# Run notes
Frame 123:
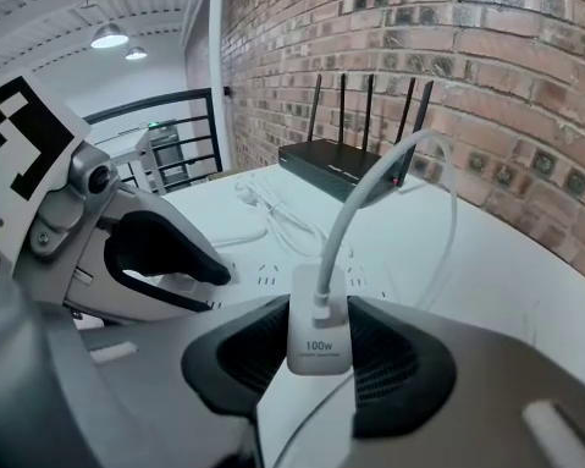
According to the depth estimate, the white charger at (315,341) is 10 cm from the camera.
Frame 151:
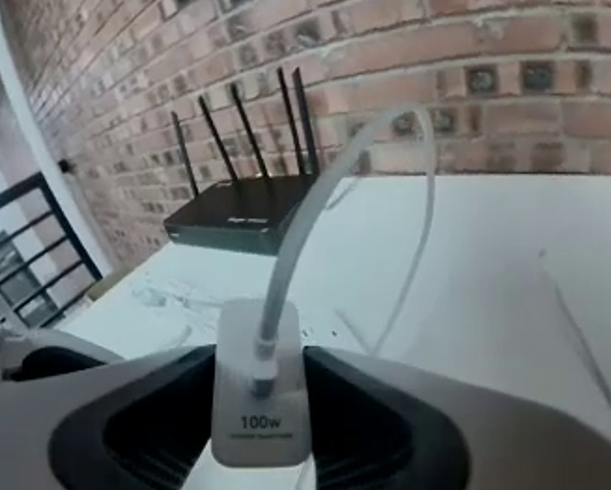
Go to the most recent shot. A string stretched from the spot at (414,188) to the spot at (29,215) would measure 183 cm.
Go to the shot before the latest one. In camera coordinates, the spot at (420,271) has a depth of 20 cm.
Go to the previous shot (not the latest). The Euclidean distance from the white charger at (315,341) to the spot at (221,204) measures 28 cm.
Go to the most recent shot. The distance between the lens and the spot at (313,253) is 37 cm.
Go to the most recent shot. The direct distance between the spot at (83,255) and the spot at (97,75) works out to 110 cm.
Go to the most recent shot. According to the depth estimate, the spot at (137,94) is 65 cm from the camera.
